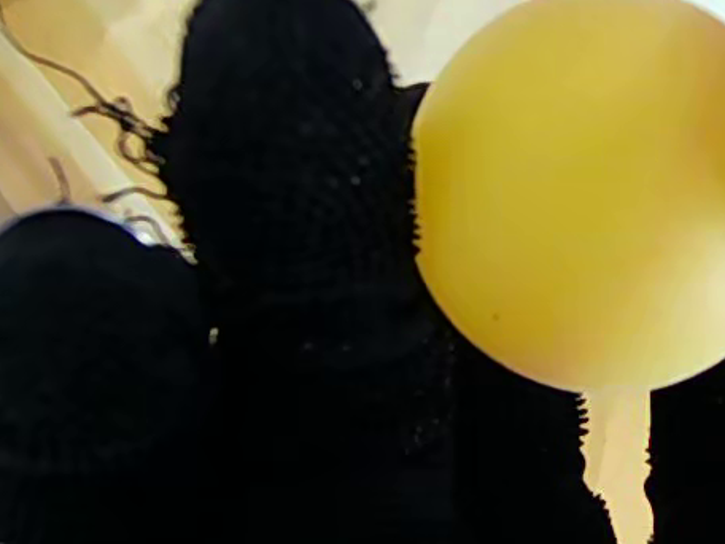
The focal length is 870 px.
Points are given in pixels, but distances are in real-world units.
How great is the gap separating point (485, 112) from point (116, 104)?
0.44 metres

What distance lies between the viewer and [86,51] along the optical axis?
1.654 feet

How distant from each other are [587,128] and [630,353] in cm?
2.7

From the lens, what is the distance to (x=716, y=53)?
3.55 inches

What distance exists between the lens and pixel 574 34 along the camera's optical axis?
93 millimetres

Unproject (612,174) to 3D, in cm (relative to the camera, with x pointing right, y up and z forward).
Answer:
(2.7, 1.0, 8.9)

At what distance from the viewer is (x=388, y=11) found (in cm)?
53.8

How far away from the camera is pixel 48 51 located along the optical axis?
1.645 feet

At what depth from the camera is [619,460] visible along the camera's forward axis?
50.3 centimetres

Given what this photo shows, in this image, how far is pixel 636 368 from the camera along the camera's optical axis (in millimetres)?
98

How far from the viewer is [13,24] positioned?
50.1 cm

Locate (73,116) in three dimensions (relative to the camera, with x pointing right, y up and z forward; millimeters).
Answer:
(-146, 82, 496)

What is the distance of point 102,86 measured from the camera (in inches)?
19.76

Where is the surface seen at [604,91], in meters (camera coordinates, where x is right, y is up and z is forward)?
(0.026, 0.019, 0.090)
